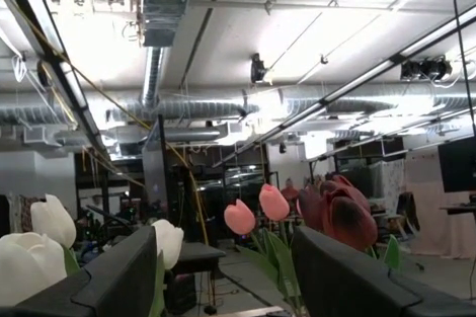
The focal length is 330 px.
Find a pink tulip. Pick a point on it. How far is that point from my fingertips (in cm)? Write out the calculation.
Where the fingertips would meet: at (228, 239), depth ≈ 10.9 cm
Pink tulip: at (239, 217), depth ≈ 44.7 cm
Ahead = object depth - fingertip depth = 44.7 - 10.9 = 33.8 cm
Right of the fingertips ≈ 4.7 cm
Down from the fingertips ≈ 2.7 cm
Total distance = √(ahead² + right² + down²) = √(33.8² + 4.7² + 2.7²) = 34.2 cm
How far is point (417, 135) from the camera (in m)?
5.628
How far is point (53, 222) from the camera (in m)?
0.266
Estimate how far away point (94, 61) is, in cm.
407.3
